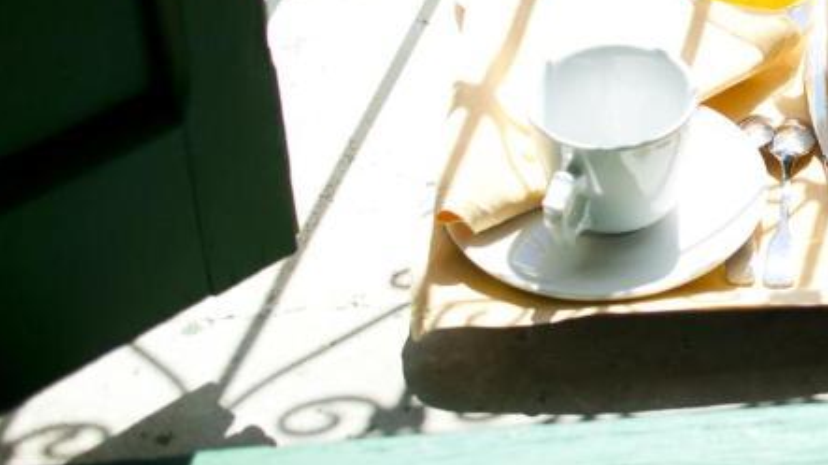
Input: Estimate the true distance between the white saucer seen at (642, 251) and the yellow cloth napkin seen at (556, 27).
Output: Approximately 0.19 meters.
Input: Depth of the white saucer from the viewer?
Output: Approximately 1.36 meters.
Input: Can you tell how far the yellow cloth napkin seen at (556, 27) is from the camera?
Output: Approximately 1.51 meters.
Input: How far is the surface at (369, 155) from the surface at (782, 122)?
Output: Approximately 0.25 meters.
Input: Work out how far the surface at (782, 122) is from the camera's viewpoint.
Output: Approximately 1.46 meters.
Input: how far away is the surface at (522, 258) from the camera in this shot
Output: Approximately 1.36 meters.
